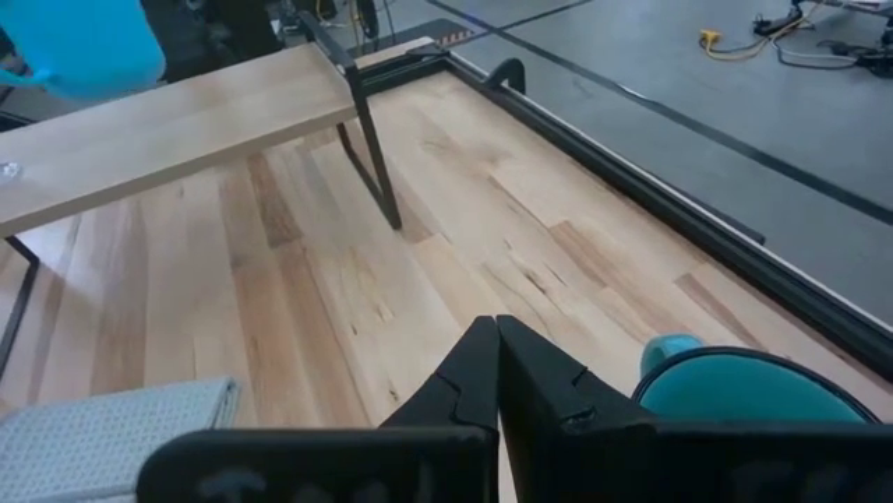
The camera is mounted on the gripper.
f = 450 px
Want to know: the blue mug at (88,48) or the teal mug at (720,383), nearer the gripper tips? The teal mug
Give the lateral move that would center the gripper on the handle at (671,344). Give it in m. Right: 0.12m
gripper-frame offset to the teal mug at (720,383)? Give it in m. Right: 0.13m, down: 0.09m, forward: 0.10m
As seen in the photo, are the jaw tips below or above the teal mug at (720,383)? Above
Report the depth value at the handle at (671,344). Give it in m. Around 0.26m
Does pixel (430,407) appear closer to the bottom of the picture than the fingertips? Yes
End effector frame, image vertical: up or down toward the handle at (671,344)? Down
